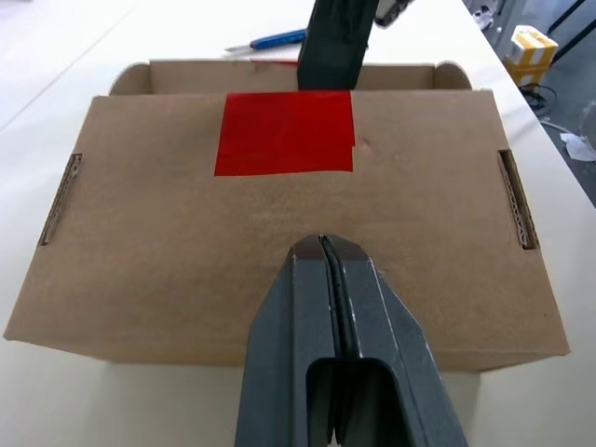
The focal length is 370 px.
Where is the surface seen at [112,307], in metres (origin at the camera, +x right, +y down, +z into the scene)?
(-0.051, 0.023, 0.101)

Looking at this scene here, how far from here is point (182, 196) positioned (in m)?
0.12

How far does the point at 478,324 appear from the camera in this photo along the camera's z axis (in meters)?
0.10

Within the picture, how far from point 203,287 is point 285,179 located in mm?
43

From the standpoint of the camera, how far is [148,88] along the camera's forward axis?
200 mm

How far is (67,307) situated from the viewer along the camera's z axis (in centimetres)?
10.2

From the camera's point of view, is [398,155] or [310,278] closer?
[310,278]

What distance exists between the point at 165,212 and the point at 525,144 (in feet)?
0.72

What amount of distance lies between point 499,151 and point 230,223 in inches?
3.69

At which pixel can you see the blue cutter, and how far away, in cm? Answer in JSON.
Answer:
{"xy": [267, 42], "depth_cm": 33.7}

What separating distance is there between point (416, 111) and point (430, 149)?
1.8 cm

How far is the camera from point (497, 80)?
28.7 cm

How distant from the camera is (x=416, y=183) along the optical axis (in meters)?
0.12

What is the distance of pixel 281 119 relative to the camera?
0.437 ft

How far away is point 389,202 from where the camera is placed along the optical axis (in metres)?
0.12

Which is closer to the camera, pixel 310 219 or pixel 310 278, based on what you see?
pixel 310 278

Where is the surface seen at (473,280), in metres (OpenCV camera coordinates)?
(0.050, 0.016, 0.103)
